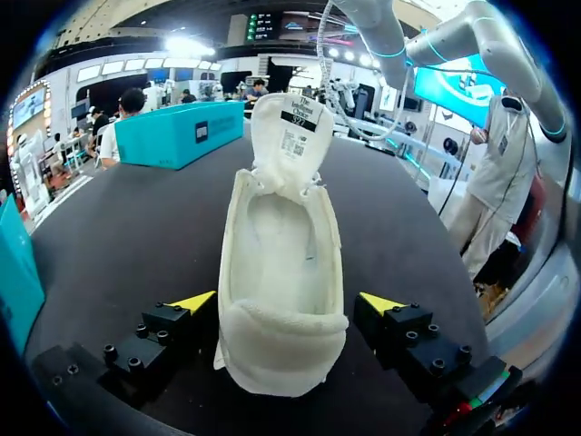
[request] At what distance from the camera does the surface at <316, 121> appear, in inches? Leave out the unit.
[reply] 5.6
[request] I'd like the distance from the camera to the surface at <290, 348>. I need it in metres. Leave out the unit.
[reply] 0.069
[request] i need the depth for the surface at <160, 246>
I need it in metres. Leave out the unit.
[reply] 0.213
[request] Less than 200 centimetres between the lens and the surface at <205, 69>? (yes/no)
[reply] no
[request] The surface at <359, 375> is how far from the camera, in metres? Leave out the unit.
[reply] 0.124
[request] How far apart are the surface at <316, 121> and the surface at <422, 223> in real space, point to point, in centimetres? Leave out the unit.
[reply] 33.6
